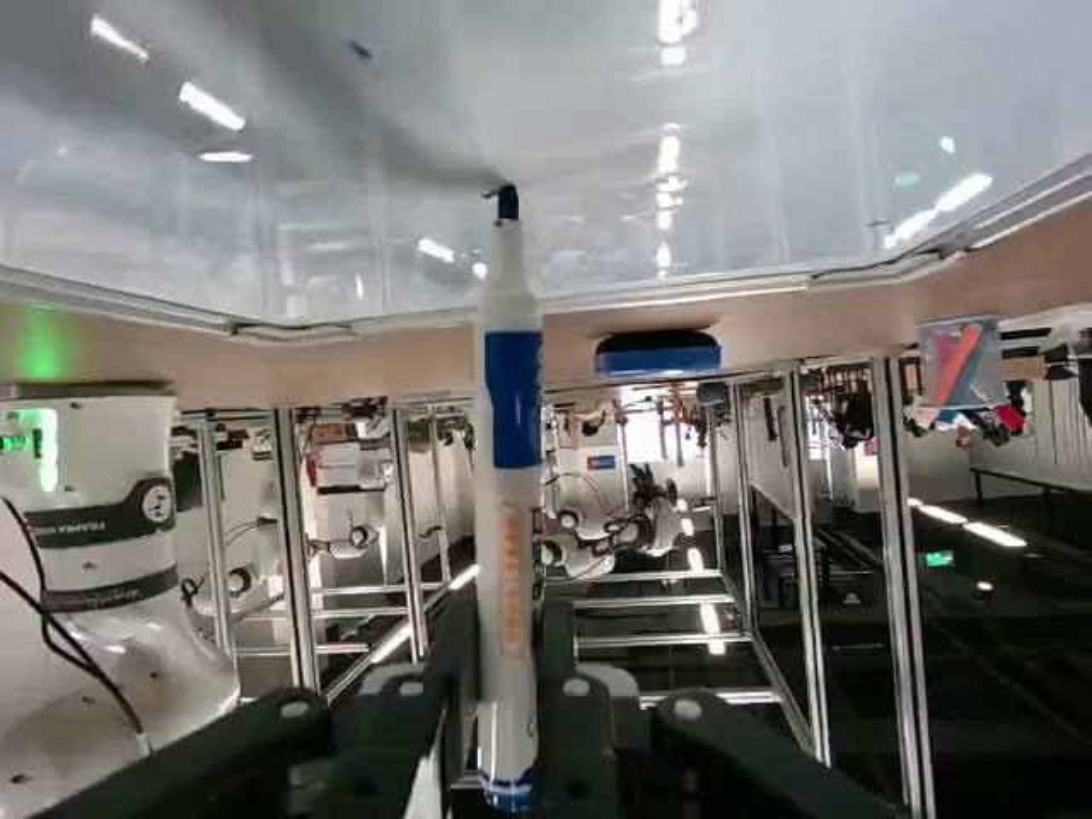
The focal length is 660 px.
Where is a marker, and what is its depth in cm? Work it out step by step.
Position in the image: (509, 325)
Endpoints: (477, 497), (539, 498)
Apparent span = sqrt((539 - 477)^2 + (498 - 497)^2) = 62 px
Real span ≈ 1.3 cm
Distance = focal length * real span / apparent span = 660 * 1.3 / 62 = 13.8 cm
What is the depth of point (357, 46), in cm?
8.8
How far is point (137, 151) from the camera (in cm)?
11.4
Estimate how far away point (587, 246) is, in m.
0.212
